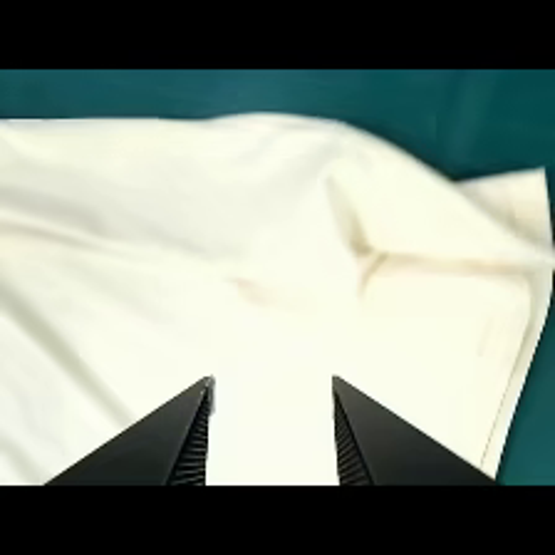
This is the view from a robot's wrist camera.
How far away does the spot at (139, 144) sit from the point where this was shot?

Roughly 37.3 cm.

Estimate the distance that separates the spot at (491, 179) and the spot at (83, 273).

Roughly 26.9 cm.

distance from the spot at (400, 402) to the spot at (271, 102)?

Roughly 19.9 cm.

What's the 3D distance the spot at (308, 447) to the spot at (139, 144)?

Roughly 22.7 cm.

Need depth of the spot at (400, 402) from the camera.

Roughly 34.8 cm.

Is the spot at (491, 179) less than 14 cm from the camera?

No.

